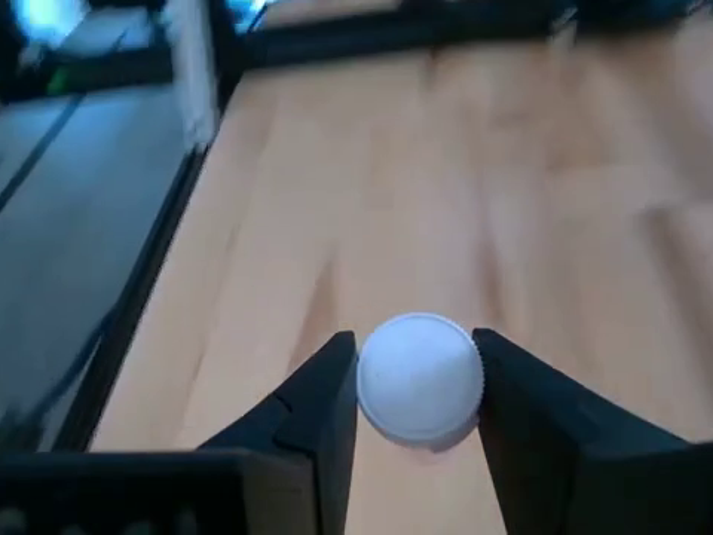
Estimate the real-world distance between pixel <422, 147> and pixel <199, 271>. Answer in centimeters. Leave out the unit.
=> 19
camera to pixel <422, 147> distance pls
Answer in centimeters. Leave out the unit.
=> 37
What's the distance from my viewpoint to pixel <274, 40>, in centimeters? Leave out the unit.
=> 48
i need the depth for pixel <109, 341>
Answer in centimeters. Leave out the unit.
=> 30
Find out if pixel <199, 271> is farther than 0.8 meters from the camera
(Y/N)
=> N
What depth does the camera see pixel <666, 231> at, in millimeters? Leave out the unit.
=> 277
